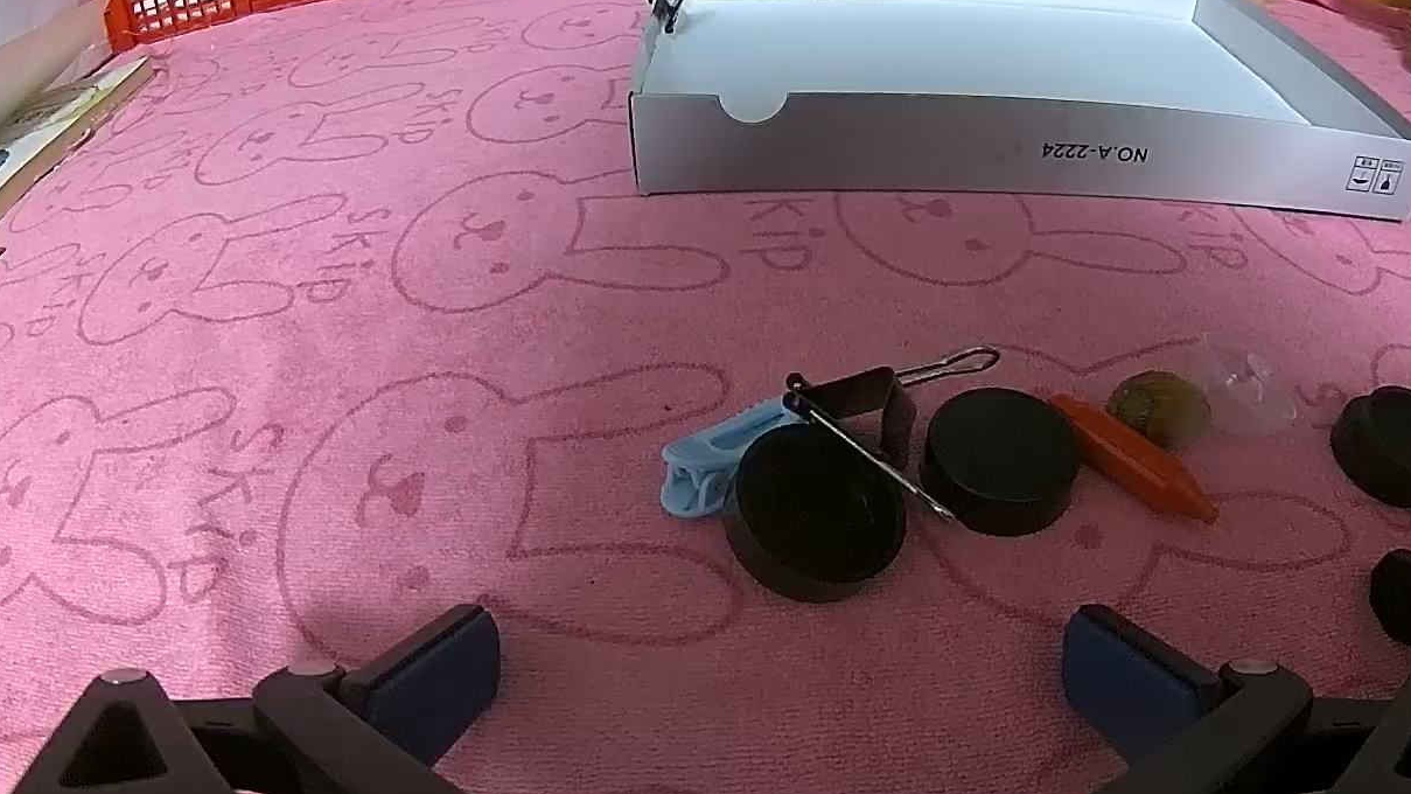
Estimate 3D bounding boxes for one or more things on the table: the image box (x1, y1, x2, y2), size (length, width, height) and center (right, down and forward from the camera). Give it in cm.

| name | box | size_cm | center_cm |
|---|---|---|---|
| black round cap | [725, 424, 907, 603] | [3.0, 2.8, 2.2] | [2.0, 2.6, 16.0] |

